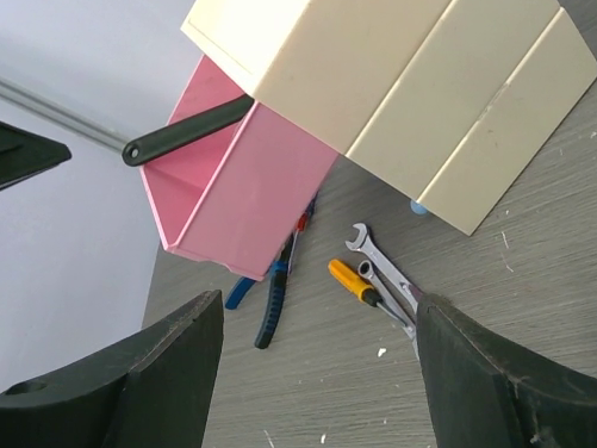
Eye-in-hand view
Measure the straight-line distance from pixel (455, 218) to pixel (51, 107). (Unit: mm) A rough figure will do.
879 mm
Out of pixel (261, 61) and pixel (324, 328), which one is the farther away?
pixel (324, 328)
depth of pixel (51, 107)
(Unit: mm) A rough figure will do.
965 mm
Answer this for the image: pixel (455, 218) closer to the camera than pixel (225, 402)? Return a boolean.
true
